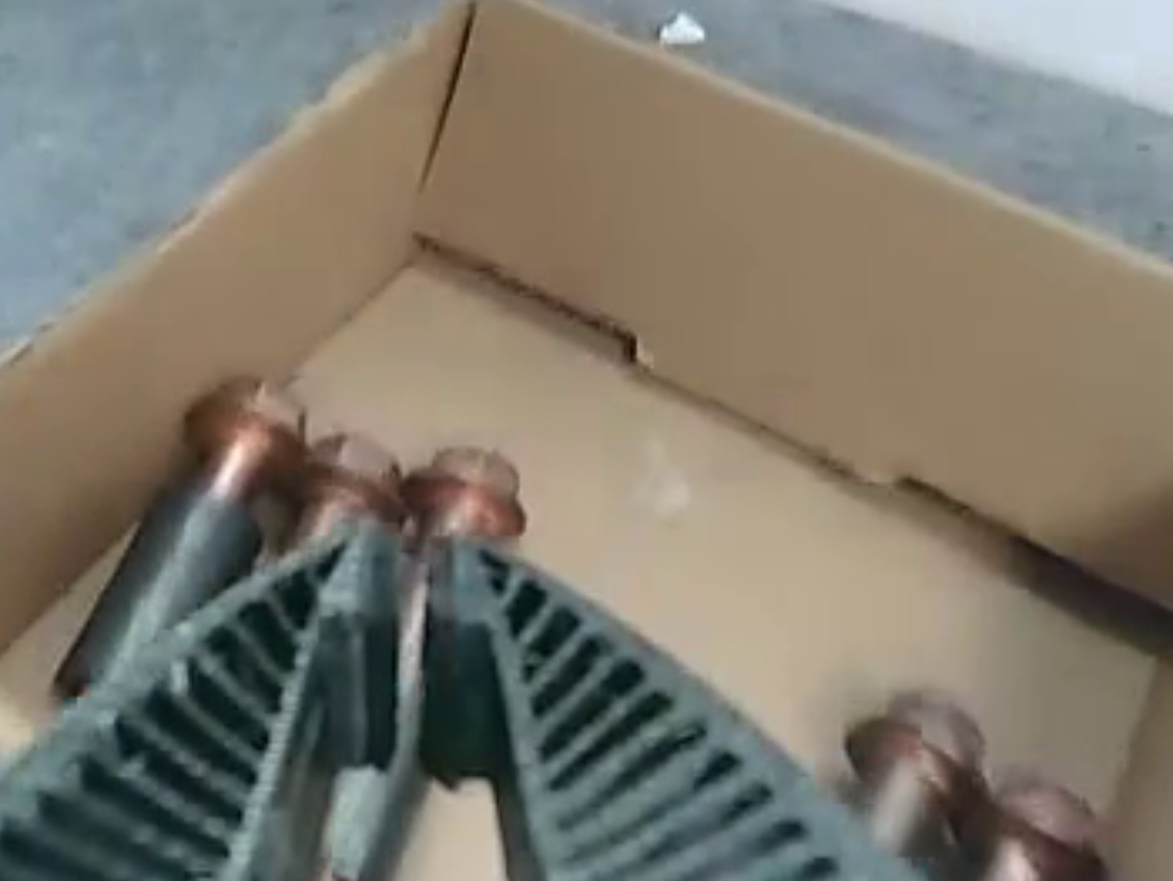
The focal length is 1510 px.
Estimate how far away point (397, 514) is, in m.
0.23
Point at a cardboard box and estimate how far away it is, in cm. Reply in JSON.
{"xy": [862, 427], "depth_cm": 25.2}
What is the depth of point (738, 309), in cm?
25.6
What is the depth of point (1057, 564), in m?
0.25
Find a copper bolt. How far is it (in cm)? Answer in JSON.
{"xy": [1033, 839], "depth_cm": 20.1}
